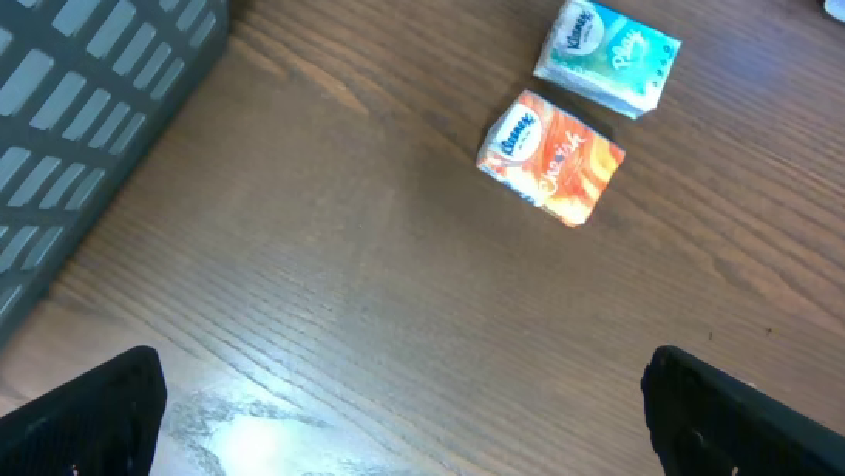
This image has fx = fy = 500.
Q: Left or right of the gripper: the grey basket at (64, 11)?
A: Left.
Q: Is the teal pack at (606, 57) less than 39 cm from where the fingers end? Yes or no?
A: Yes.
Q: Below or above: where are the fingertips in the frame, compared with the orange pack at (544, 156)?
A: The fingertips appear below the orange pack at (544, 156) in the frame.
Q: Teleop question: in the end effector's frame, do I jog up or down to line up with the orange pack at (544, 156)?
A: Go down.
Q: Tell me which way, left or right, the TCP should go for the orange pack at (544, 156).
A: The answer is right.
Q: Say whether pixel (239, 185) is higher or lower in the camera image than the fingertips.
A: Pixel (239, 185) is higher in the camera image.
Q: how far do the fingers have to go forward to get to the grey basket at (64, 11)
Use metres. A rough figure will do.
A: 0.12 m ahead.
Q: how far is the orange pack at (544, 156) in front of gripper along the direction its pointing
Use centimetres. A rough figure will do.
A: The orange pack at (544, 156): 21 cm.
